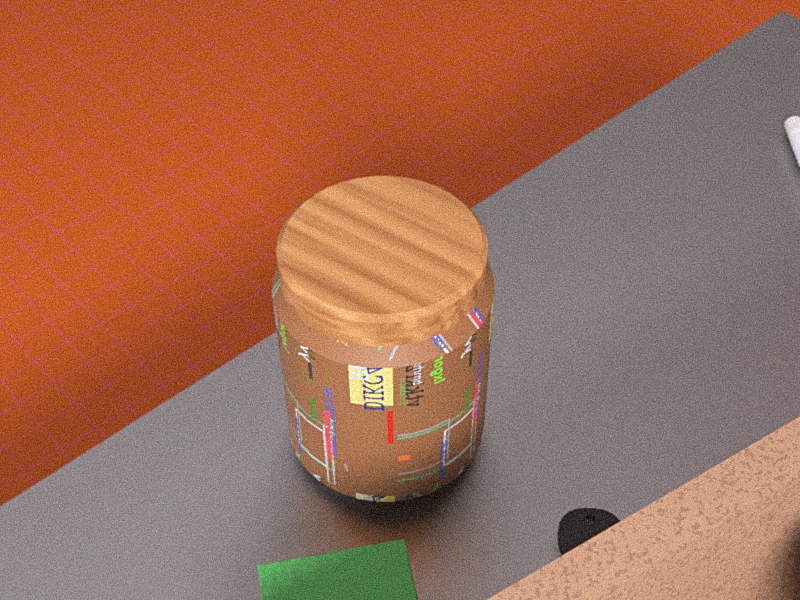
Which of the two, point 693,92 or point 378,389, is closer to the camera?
point 378,389

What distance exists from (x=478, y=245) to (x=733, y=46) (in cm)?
32.5

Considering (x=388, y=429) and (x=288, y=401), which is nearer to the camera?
(x=388, y=429)

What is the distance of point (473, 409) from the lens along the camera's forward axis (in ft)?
1.345

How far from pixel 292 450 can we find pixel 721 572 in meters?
0.189

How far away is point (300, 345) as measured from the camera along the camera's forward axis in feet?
1.233

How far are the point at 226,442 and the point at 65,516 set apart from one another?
0.066 metres

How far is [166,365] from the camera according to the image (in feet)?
4.293

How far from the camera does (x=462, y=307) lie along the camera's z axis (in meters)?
0.368

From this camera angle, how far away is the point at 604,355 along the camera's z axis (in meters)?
0.478

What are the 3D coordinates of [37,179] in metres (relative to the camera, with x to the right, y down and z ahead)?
(-0.485, -0.161, 1.536)

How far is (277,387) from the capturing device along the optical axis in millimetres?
467

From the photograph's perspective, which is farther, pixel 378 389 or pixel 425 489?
pixel 425 489

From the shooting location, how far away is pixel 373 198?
0.394 meters

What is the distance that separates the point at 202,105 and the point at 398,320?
135.1cm

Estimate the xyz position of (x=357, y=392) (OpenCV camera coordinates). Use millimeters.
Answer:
(-14, 30, 377)

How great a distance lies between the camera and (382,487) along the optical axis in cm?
41.5

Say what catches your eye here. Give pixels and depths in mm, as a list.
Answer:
- jar (384, 335): 360 mm
